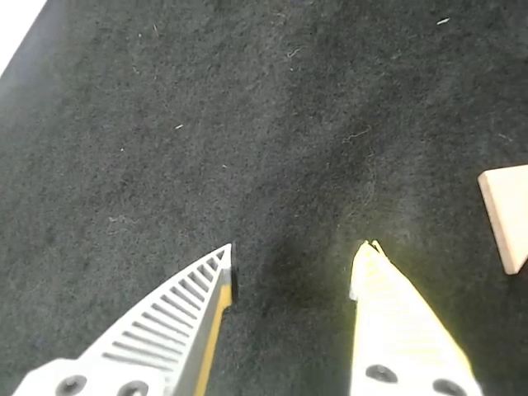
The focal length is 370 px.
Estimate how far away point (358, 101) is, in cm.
14.5
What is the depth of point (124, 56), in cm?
16.6
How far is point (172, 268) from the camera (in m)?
0.14
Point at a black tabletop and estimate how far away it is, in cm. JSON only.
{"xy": [248, 99], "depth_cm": 15.2}
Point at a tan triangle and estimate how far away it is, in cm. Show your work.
Location: (507, 214)
Edge pixels: (502, 168), (502, 264)
Apparent size = 264 − 168 = 96 px
Physical size ≈ 3.2 cm
Distance from the camera = focal length × physical size / apparent size = 370 × 3.2 / 96 = 12.3 cm
